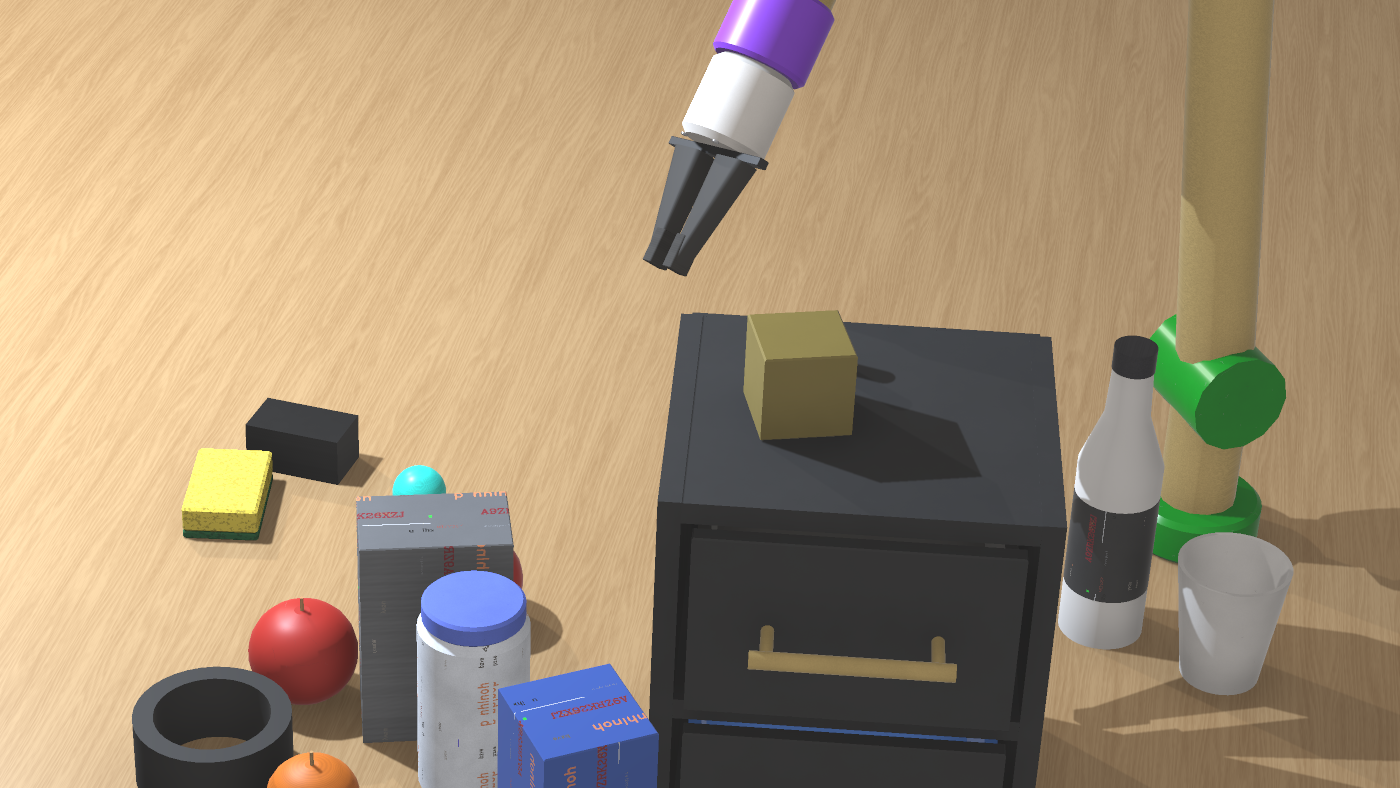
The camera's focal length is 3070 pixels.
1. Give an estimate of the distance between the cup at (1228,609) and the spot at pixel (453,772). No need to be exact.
0.5 metres
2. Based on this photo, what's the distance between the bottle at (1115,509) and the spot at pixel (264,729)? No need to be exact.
0.6 metres
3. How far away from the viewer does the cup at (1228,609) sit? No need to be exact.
2.1 metres
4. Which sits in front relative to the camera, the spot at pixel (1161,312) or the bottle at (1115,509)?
the bottle at (1115,509)
